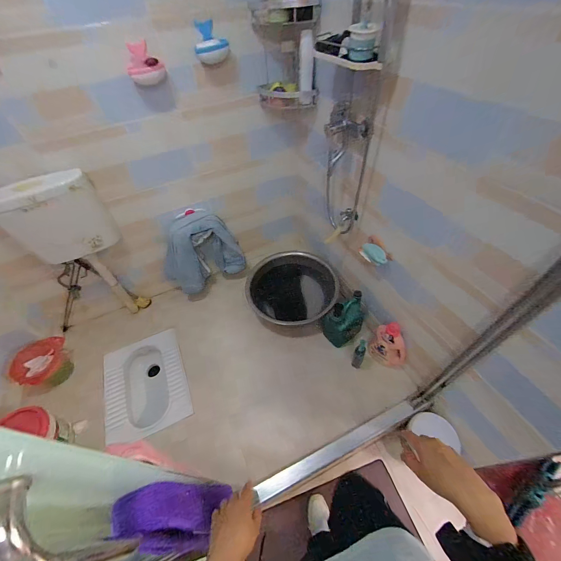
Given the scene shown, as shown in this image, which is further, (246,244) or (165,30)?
(246,244)

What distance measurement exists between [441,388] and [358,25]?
1394mm

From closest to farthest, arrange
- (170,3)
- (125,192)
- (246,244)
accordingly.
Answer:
1. (170,3)
2. (125,192)
3. (246,244)

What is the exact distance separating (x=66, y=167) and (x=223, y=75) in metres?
0.81

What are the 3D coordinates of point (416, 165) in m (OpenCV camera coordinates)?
(0.431, -0.366, 0.839)

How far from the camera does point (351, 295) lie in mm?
1468

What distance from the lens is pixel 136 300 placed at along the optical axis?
1.70m

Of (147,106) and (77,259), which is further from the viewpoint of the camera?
(77,259)

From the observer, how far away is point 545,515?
44.26 inches

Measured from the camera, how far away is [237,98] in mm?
1298

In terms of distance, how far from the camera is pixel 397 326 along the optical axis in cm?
128.1

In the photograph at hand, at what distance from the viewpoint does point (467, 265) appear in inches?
33.21

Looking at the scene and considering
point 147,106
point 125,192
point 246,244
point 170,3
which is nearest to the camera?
point 170,3

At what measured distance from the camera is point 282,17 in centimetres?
103.1

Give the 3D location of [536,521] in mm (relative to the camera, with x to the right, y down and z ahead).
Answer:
(1118, 1051, 1154)

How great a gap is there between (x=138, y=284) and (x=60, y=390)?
700mm

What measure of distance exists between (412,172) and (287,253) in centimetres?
93.5

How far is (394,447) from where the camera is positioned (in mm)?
1295

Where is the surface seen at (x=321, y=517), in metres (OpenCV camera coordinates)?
(0.176, 1.022, 1.142)

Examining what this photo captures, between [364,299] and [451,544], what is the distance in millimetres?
1095

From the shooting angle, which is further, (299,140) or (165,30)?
(299,140)

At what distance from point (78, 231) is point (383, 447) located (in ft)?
6.09

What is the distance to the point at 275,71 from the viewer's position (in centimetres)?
119.0
